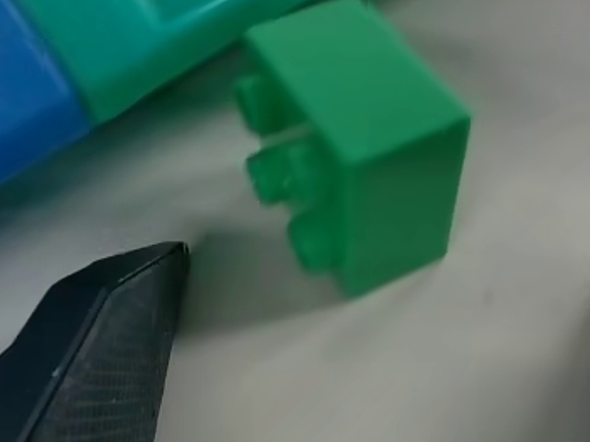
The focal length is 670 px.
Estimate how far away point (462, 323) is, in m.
0.100
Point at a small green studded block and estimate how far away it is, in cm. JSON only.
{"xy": [361, 130], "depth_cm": 8.2}
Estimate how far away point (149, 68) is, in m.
0.096
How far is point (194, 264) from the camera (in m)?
0.106
